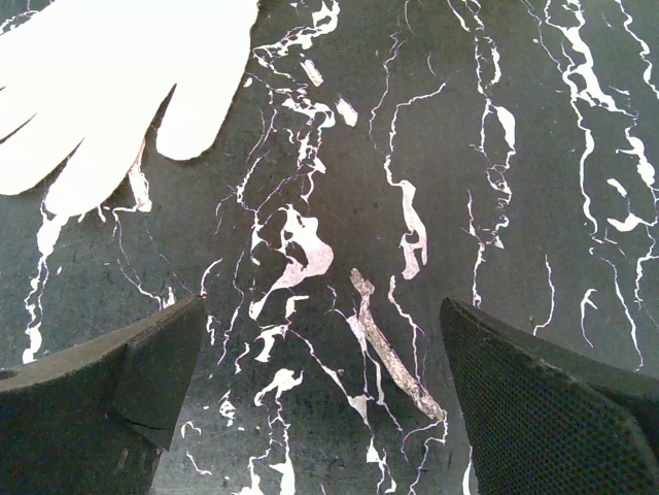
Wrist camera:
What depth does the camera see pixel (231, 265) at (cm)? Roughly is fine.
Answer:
19 cm
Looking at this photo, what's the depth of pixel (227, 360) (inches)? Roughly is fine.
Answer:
7 in
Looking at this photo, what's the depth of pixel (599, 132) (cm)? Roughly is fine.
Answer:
22 cm
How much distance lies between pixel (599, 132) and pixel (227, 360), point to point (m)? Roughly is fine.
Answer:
0.23 m
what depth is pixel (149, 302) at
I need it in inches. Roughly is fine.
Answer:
7 in
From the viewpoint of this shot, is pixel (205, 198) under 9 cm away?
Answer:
No
